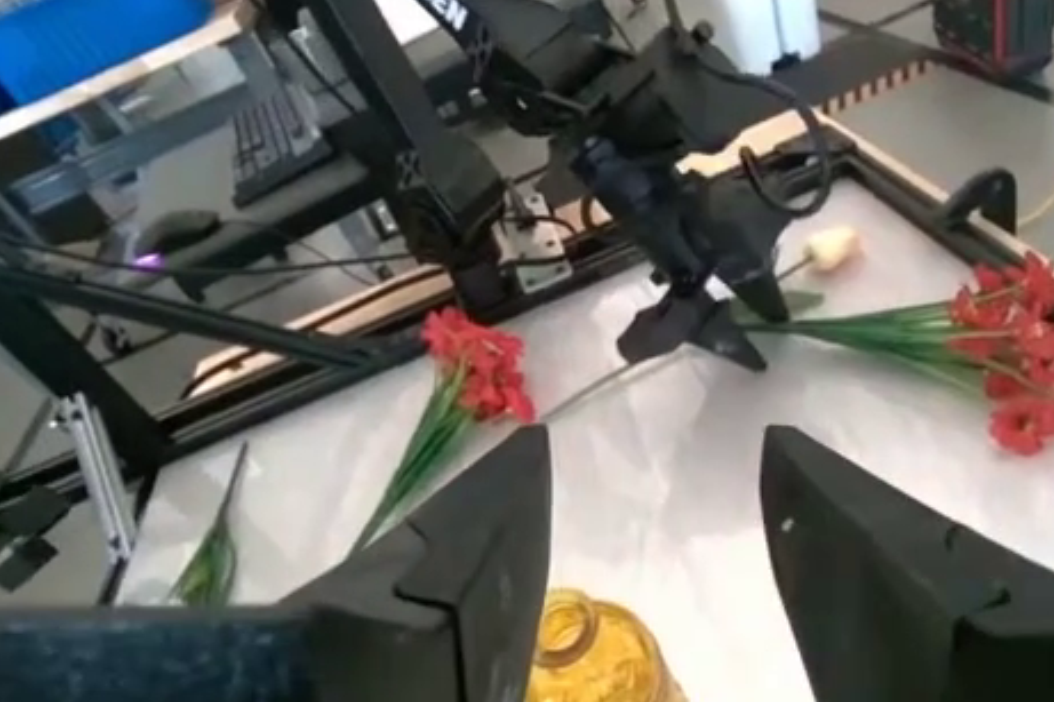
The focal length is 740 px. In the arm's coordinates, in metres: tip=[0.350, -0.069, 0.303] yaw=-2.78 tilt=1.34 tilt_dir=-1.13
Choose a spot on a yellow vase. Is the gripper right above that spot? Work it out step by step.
Yellow vase: pixel (604, 698)
Spot straight below the gripper: below the image
Gap right in the image ≈ -0.075 m
Gap up in the image ≈ 0.087 m
Image right, in the arm's axes = (cos(yaw), sin(yaw)) = (cos(-2.78), sin(-2.78)) = (-0.935, -0.354)
Image up, in the arm's axes = (-sin(yaw), cos(yaw)) = (0.354, -0.935)
Move = gap right * image right + gap up * image up = -0.075 * (-0.935, -0.354) + 0.087 * (0.354, -0.935) = (0.101, -0.055) m
New position = tip + move = (0.350, -0.069) + (0.101, -0.055) = (0.451, -0.124) m
Distance to move = sqrt(0.101^2 + (-0.055)^2) = 0.115 m
Lined up (within 0.02 m)? 0.115 >= 0.02, so no
